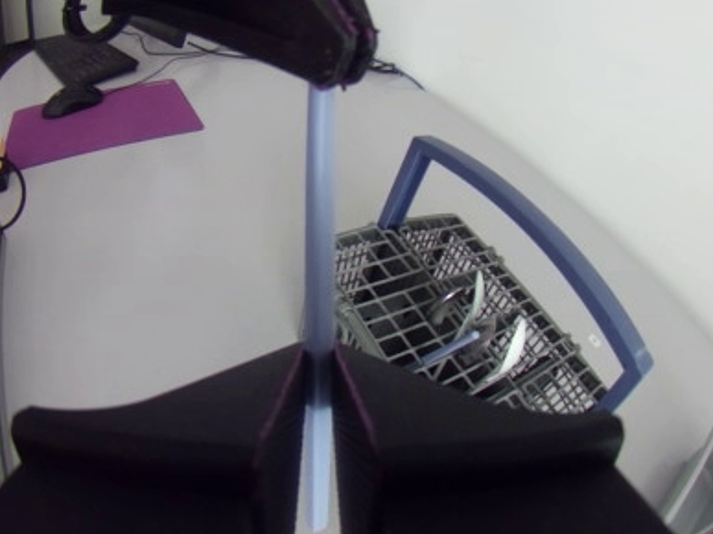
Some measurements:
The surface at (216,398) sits six centimetres from the camera.
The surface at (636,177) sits sixty centimetres from the camera.
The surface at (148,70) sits seventy-seven centimetres from the camera.
